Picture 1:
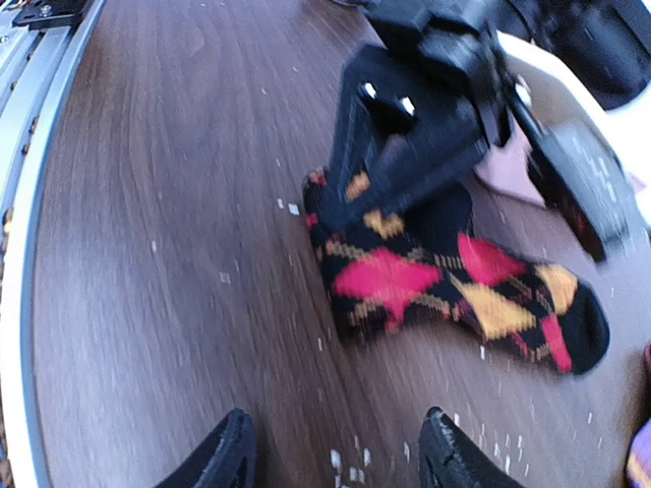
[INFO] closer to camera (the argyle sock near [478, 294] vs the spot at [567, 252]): The argyle sock near [478, 294]
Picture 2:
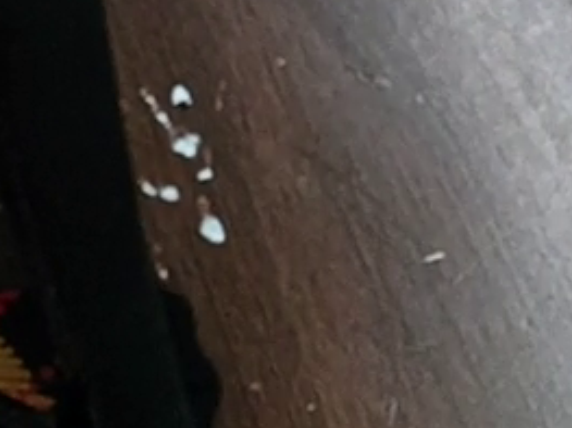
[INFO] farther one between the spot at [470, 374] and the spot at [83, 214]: The spot at [470, 374]
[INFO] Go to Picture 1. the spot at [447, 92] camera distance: 4.7 inches
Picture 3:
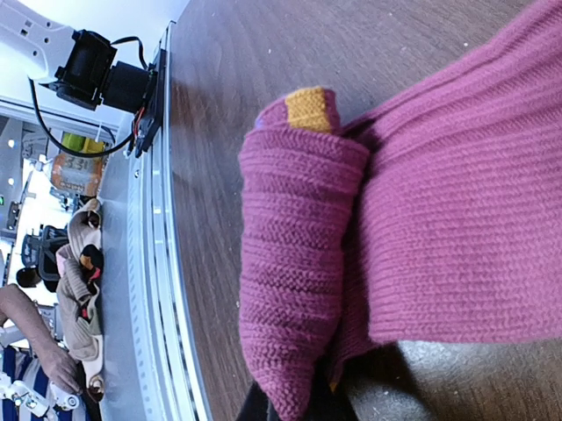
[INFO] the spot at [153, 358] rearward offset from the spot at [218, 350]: 2.4 inches
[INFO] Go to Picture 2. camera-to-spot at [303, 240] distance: 4.6 inches
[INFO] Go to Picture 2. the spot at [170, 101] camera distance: 4.8 inches
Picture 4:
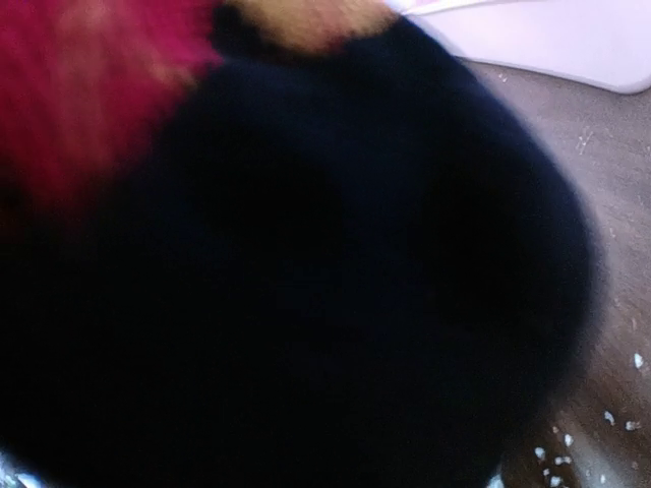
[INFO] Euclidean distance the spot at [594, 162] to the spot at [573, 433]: 5.4 inches
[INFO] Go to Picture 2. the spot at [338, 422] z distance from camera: 4.5 inches
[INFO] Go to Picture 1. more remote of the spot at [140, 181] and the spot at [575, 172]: The spot at [140, 181]
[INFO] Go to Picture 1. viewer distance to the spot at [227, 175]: 6.6 inches
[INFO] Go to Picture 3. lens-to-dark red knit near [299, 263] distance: 2.9 inches
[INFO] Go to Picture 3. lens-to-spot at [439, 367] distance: 2.5 inches
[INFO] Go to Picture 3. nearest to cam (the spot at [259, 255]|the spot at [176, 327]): The spot at [259, 255]
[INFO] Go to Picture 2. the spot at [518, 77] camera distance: 4.5 inches
